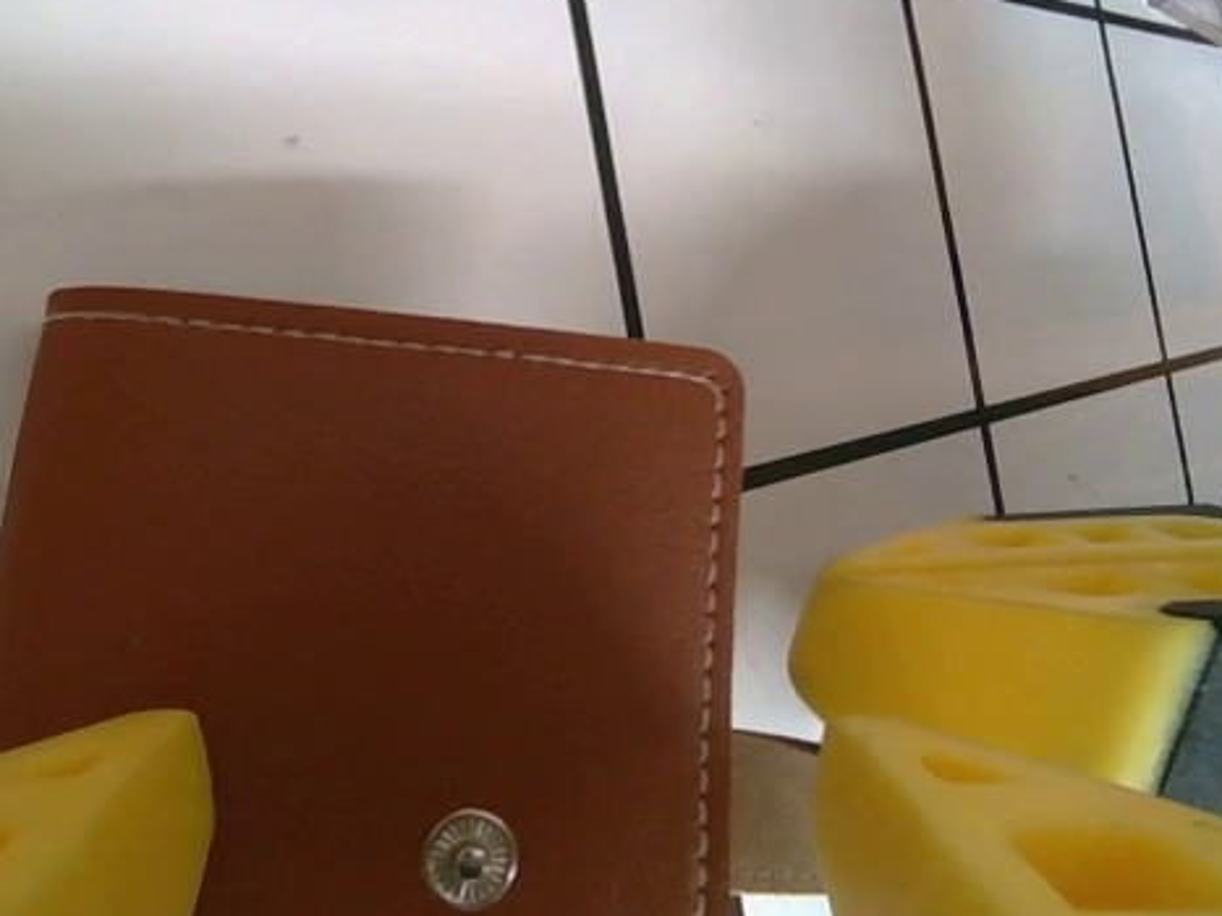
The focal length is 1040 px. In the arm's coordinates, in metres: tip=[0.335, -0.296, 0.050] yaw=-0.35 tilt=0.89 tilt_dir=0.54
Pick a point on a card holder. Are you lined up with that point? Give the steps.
Card holder: at (370, 590)
Going straight down, the gripper lands at: (493, 758)
Offset right in the picture ≈ -0.010 m
Offset up in the picture ≈ 0.015 m
Picture right, in the arm's axes = (cos(yaw), sin(yaw)) = (cos(-0.35), sin(-0.35)) = (0.939, -0.343)
Picture up, in the arm's axes = (-sin(yaw), cos(yaw)) = (0.343, 0.939)
Move = offset right × picture right + offset up × picture up = -0.010 × (0.939, -0.343) + 0.015 × (0.343, 0.939) = (-0.004, 0.018) m
Goal = tip + move = (0.335, -0.296) + (-0.004, 0.018) = (0.331, -0.278) m
Length of the move = √((-0.004)² + 0.018²) = 0.018 m
Lined up (within 0.02 m)? 0.018 < 0.02, so yes
